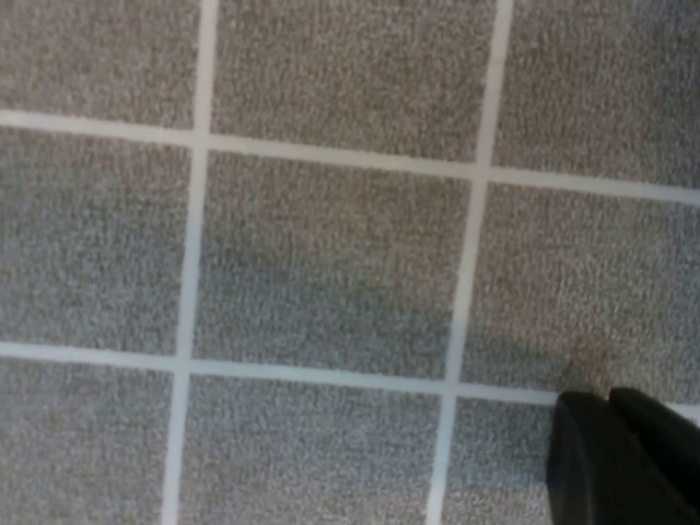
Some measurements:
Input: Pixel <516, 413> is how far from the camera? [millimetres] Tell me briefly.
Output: Estimated at 122 millimetres.
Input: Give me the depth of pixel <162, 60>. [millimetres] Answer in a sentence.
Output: I'd estimate 111 millimetres.
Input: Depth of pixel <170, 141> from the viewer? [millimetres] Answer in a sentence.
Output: The camera is 113 millimetres from pixel <170, 141>.
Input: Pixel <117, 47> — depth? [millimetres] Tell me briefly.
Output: About 111 millimetres.
